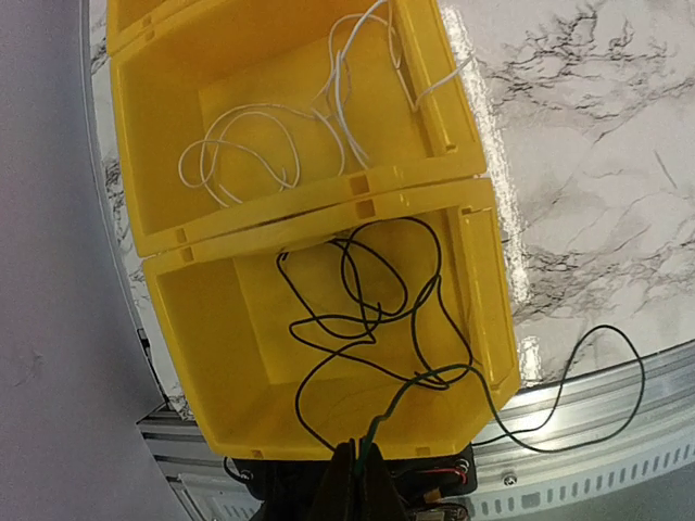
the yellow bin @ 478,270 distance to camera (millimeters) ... 170
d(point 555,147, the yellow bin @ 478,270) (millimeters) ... 94
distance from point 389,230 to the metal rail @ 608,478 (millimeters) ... 269
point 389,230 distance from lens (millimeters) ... 213
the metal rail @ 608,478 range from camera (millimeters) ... 215
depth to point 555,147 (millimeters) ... 185
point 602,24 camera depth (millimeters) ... 159
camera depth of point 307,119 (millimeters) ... 210
